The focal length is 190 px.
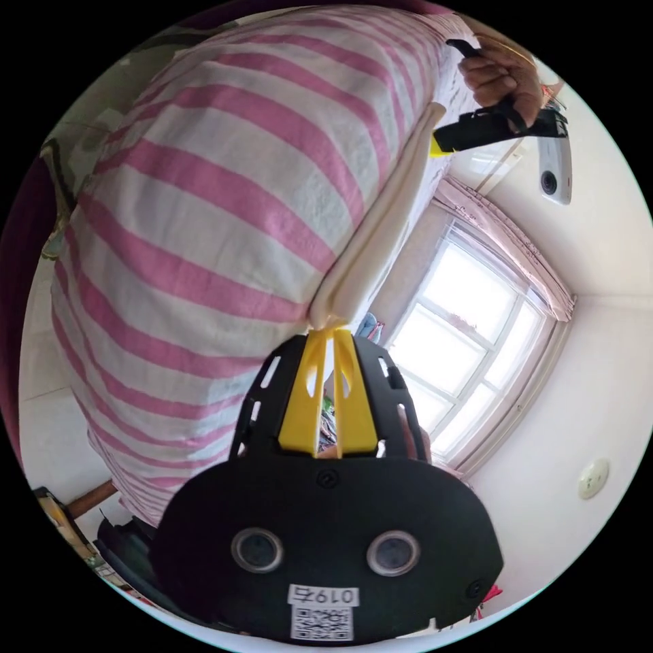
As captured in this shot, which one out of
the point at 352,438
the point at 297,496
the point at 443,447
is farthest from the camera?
the point at 443,447

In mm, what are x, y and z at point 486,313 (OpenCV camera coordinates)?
(2289, -255, 2219)

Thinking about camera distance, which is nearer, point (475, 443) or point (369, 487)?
point (369, 487)

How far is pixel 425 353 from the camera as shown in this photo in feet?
8.246

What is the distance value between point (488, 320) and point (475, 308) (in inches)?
11.55

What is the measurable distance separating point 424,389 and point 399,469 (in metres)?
3.026

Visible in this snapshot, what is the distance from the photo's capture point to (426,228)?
2053 mm

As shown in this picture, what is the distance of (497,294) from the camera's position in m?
2.129

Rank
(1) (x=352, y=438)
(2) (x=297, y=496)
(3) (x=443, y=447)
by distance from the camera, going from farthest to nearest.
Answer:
(3) (x=443, y=447)
(1) (x=352, y=438)
(2) (x=297, y=496)

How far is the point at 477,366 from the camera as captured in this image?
2403 millimetres

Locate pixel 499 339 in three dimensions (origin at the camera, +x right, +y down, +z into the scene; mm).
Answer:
(2561, 135, 2193)

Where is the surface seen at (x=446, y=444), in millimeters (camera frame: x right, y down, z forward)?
(2079, 2009, 2658)

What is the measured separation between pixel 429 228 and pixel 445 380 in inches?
85.30

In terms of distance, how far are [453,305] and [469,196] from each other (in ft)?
4.815

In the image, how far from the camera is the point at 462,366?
2.449 metres

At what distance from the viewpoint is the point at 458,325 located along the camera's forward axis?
233.1 cm

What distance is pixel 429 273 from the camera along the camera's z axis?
7.182 feet

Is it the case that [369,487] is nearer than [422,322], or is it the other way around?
[369,487]

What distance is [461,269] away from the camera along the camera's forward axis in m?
2.193

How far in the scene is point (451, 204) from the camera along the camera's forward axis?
1.775 m

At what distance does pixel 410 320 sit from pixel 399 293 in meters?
0.446

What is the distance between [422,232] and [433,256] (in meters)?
0.329

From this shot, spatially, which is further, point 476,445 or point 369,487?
point 476,445
